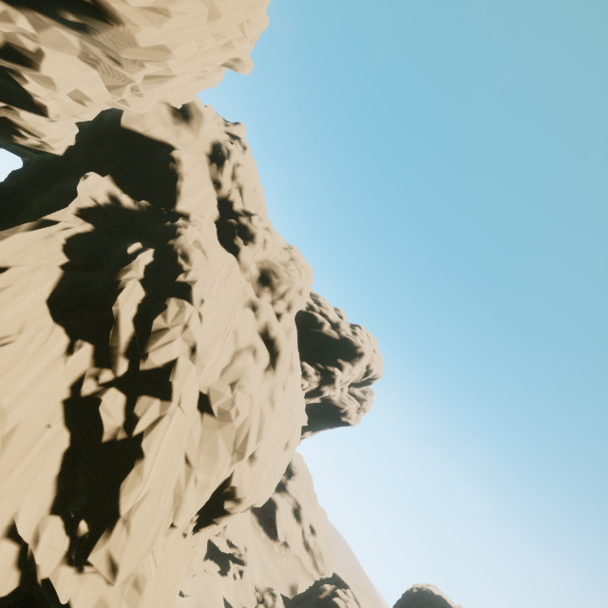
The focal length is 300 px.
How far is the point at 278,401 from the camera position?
74.3 ft

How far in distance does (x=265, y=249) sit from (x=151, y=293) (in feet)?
49.9

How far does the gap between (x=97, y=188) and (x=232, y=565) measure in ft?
247

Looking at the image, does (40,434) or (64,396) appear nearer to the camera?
(40,434)

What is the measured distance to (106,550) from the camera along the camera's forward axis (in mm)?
11922

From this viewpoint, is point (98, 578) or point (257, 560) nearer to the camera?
point (98, 578)

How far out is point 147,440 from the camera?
14836 millimetres

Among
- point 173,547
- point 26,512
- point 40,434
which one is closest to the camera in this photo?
point 26,512

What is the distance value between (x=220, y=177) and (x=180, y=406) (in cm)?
2453

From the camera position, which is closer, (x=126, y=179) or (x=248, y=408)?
(x=248, y=408)

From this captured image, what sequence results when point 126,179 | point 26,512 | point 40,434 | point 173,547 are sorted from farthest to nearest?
point 126,179 → point 173,547 → point 40,434 → point 26,512

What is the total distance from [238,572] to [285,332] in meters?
66.8

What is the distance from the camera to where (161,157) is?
26.6 m

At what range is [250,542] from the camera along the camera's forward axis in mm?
62094

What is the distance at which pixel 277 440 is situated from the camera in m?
23.9

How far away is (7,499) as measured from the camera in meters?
10.9

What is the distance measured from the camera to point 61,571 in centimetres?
1088

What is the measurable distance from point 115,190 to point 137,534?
2168 centimetres

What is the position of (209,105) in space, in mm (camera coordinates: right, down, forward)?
(-13050, -27345, 41969)

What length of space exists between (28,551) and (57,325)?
891cm

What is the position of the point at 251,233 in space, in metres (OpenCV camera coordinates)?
(-5.43, -7.29, 31.33)

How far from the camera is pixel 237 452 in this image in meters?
18.5

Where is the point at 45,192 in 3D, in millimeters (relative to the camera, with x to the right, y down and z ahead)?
(-19040, -8210, 22359)
